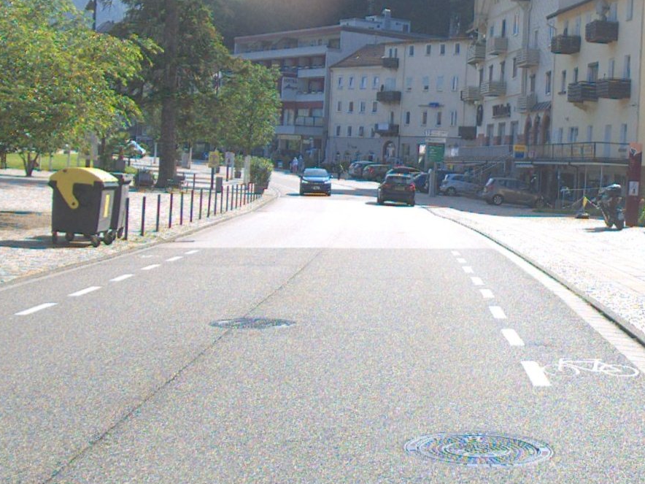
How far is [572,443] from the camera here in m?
6.77

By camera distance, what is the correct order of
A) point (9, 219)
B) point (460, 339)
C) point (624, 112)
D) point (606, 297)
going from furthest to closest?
point (624, 112), point (9, 219), point (606, 297), point (460, 339)

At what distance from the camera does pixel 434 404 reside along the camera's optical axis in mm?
8085

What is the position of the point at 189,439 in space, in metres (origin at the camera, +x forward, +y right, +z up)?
(6.96, -0.75, -1.07)

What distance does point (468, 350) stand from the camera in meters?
10.3

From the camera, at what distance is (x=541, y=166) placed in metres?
77.1

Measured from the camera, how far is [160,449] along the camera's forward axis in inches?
269

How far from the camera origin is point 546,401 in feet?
26.8

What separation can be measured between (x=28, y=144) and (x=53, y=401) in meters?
22.2

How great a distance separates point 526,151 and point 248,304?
6438 cm

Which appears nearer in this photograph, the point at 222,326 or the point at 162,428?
the point at 162,428

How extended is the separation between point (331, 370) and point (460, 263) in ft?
37.0

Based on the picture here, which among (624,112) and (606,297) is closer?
(606,297)

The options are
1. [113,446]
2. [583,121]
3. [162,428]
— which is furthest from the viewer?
[583,121]

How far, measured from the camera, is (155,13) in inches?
2430

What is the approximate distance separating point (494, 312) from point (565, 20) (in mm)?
67076

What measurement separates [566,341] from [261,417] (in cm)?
421

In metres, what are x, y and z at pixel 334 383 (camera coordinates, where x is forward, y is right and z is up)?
(8.79, 0.10, -0.99)

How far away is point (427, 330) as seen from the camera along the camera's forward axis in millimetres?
11676

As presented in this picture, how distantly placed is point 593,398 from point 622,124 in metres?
59.6

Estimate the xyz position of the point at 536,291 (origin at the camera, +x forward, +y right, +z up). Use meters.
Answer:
(15.38, 2.81, -0.63)

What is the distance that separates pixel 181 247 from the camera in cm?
2535

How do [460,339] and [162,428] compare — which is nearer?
[162,428]
